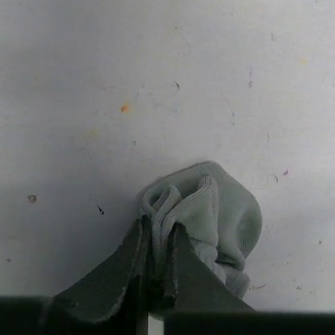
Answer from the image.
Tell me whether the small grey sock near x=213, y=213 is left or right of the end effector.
right
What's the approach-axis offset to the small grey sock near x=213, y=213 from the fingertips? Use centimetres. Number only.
1.0
